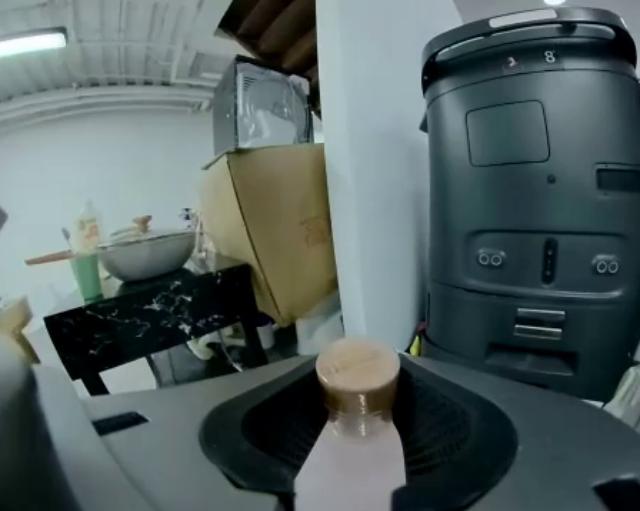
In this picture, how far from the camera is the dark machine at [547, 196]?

I'd say 248mm.

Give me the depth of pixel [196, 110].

Estimated at 2487mm.

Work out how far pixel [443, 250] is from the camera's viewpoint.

The camera is 465mm from pixel [443, 250].

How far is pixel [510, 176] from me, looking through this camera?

It's about 295mm away.

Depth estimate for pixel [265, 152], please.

Roughly 499mm from the viewpoint.

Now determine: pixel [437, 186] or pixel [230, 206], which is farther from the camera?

Pixel [230, 206] sits farther back.

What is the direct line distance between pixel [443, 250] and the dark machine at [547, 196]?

Roughly 261mm.

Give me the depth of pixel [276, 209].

543mm or so.

